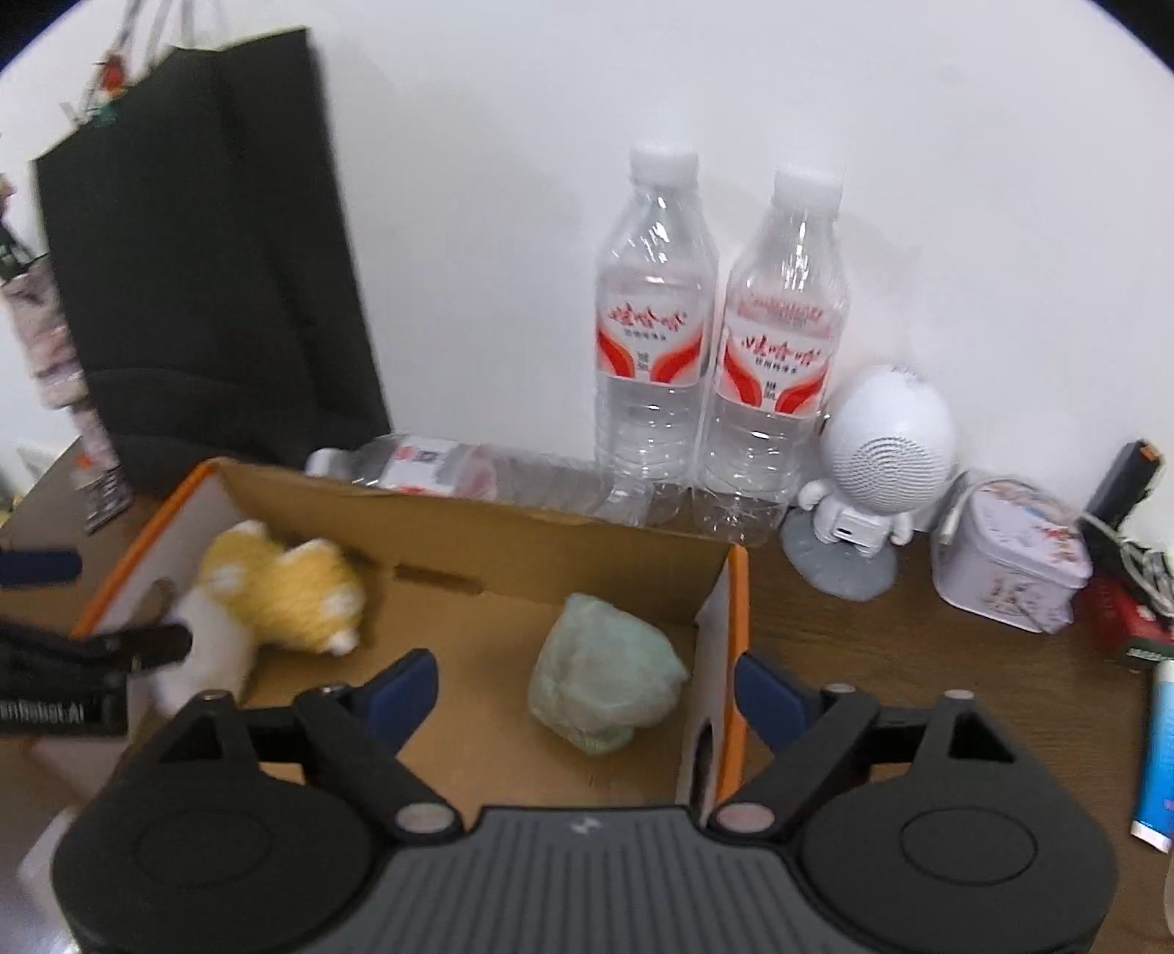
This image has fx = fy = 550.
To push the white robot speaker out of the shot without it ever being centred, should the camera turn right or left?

left

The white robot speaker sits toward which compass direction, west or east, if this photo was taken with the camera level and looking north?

east

